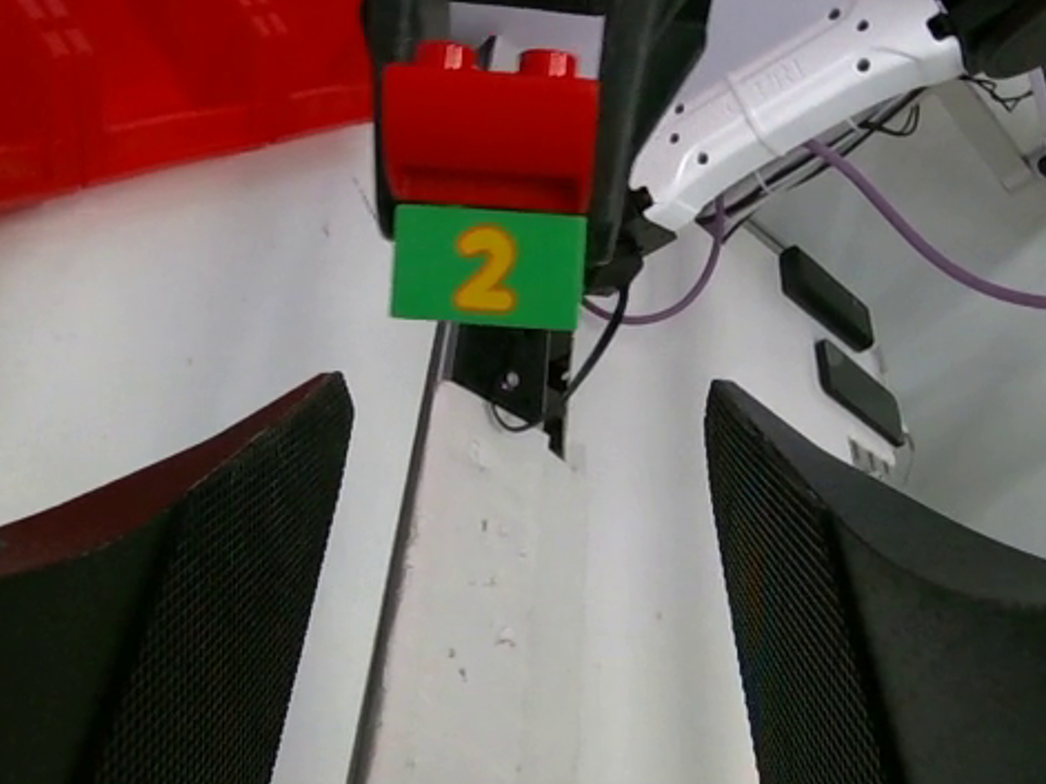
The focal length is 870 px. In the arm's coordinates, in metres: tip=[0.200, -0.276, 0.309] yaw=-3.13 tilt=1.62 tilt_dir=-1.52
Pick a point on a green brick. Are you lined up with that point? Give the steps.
Green brick: at (518, 278)
Spot straight below the gripper: (20, 752)
Error right in the picture: about -0.011 m (measured parallel to the ground, though from here the point appears right of the landing spot)
Error up in the picture: about 0.011 m
Picture right, in the arm's axes = (cos(yaw), sin(yaw)) = (cos(-3.13), sin(-3.13)) = (-1.000, -0.012)
Picture up, in the arm's axes = (-sin(yaw), cos(yaw)) = (0.012, -1.000)
Move = error right * picture right + error up * picture up = -0.011 * (-1.000, -0.012) + 0.011 * (0.012, -1.000) = (0.011, -0.011) m
New position = tip + move = (0.200, -0.276) + (0.011, -0.011) = (0.211, -0.287) m
Distance to move = sqrt(0.011^2 + (-0.011)^2) = 0.016 m
Lined up (within 0.02 m)? 0.016 < 0.02, so yes
